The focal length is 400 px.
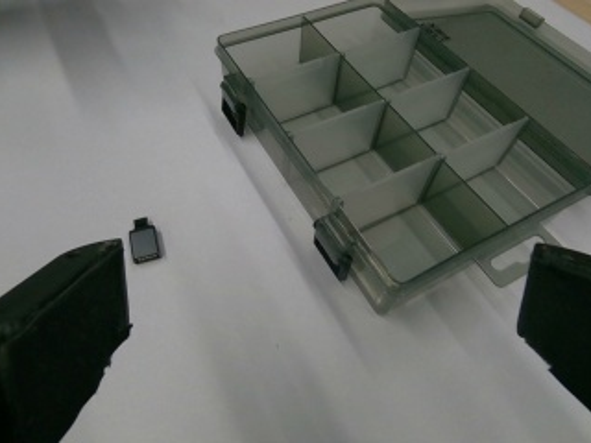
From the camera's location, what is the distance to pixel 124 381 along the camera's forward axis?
182 mm

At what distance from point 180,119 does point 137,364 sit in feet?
0.539

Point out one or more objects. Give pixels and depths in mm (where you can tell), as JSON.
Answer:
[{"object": "open compartment box", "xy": [407, 155]}, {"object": "small dark chip", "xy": [144, 242], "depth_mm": 214}]

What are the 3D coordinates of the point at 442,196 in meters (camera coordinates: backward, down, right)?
(-0.221, -0.014, 0.080)

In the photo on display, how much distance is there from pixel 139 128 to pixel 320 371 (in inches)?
7.70

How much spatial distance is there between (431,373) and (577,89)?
0.831 ft

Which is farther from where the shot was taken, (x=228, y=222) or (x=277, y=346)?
(x=228, y=222)

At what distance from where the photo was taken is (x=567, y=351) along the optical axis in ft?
0.254

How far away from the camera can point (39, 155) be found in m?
0.252

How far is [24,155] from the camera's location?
0.251 metres

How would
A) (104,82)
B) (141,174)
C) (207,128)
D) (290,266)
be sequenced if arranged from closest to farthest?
(290,266)
(141,174)
(207,128)
(104,82)

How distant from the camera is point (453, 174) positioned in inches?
8.10

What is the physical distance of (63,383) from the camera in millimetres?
65

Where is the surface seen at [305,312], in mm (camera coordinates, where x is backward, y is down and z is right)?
(-205, 47, 5)

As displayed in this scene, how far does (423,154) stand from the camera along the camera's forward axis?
219 mm

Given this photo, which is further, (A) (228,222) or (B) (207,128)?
(B) (207,128)

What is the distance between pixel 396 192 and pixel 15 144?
0.243m

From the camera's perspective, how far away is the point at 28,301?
6.1 cm
